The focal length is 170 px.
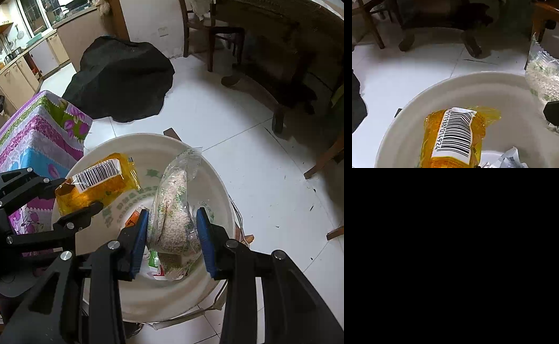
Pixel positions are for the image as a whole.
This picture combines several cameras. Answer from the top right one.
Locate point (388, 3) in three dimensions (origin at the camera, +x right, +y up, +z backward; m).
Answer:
(-0.567, 0.755, -1.324)

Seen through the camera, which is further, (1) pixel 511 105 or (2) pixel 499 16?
(2) pixel 499 16

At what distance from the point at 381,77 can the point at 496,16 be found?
1048mm

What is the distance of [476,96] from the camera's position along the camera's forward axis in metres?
0.225

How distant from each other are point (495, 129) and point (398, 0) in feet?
4.813

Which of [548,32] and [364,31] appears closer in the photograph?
[548,32]

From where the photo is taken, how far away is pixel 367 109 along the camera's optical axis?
847mm

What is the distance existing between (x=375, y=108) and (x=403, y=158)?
0.760 metres

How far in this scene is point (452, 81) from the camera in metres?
0.204

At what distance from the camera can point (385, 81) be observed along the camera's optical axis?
986mm

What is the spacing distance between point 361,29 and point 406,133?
1693 millimetres

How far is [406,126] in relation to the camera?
18.2cm

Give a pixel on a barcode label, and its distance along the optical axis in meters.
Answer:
(454, 135), 0.100 meters

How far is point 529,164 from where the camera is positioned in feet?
0.914

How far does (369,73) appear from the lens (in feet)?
3.539

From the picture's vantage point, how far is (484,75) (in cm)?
20.8

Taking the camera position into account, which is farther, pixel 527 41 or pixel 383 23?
pixel 383 23

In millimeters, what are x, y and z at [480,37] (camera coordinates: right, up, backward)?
(179, 340, -1198)
